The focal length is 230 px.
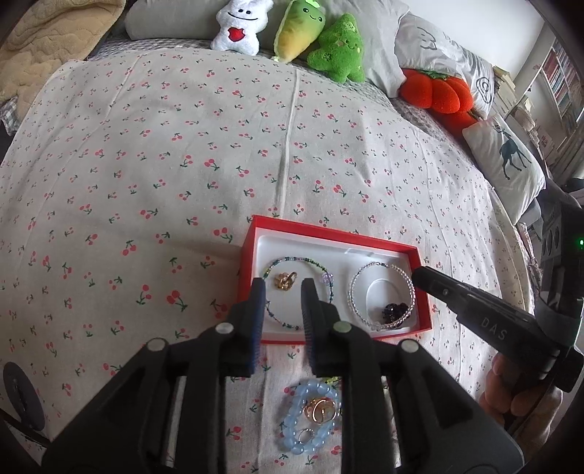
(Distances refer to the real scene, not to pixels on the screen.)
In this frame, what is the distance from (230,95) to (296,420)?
1.330ft

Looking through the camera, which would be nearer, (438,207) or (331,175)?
(331,175)

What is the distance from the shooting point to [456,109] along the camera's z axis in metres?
0.515

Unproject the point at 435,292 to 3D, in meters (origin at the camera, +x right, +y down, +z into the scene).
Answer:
(0.121, 0.049, 0.141)

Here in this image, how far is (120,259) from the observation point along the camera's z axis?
0.524 ft

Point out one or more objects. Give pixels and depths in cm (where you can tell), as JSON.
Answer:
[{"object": "clear beaded bracelet", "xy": [380, 266]}, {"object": "blue bead bracelet", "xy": [292, 419]}, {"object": "white tray", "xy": [318, 242], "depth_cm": 18.9}, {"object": "green beaded bracelet", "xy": [318, 264]}, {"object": "gold ring", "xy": [285, 280]}]

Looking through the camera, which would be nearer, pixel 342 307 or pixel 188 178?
pixel 342 307

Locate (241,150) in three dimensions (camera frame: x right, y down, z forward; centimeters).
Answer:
(-5.0, -9.7, 25.8)

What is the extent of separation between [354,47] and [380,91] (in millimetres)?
251

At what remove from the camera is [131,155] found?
0.694 feet

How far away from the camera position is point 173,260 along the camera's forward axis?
0.176m

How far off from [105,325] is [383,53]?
0.826 m

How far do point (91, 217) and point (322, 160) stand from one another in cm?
29.2

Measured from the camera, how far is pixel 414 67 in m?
0.567

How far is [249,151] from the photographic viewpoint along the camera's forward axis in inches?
10.27

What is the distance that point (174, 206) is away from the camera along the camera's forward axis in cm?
20.2

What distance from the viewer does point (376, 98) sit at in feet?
1.628

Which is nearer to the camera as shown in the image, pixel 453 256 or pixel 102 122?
pixel 102 122
